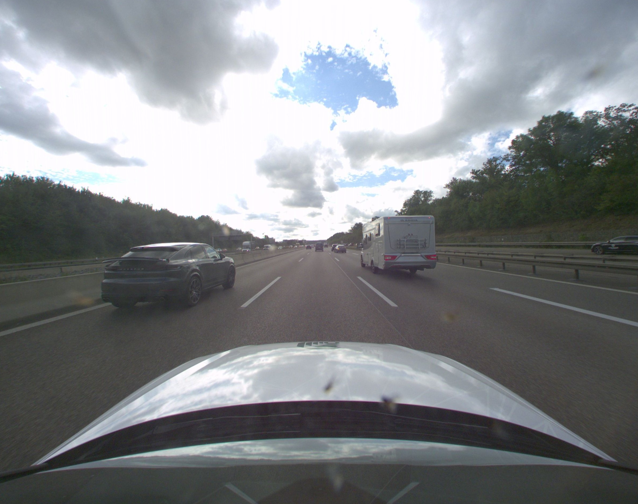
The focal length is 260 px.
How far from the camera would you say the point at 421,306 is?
6.32 meters

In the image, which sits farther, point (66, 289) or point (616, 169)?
point (616, 169)

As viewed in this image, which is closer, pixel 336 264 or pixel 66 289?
pixel 66 289

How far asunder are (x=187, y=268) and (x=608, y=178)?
1644 inches

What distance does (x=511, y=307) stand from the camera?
610 cm

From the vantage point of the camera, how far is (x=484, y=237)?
4385cm

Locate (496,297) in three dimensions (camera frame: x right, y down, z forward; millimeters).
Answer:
(4800, 1222, 7171)

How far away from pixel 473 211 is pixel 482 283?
48375mm

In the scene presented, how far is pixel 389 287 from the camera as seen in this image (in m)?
8.99

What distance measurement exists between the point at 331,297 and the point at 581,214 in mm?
37198

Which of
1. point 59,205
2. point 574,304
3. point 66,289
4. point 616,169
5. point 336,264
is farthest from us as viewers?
point 59,205

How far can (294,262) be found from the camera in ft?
75.1

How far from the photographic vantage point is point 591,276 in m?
11.0

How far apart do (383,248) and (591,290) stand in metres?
6.52

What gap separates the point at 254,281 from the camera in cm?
1086

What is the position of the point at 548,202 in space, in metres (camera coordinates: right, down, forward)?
(30.39, -6.49, 34.78)

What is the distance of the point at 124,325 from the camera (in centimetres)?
421

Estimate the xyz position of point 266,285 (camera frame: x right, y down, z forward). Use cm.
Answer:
(-200, 124, 977)

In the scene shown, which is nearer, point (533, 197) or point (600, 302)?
point (600, 302)

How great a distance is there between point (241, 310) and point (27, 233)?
216 feet

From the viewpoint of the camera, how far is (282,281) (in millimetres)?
11035

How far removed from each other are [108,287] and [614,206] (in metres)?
40.3

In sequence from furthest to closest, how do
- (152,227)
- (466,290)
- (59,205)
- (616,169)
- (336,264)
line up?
(152,227) → (59,205) → (616,169) → (336,264) → (466,290)
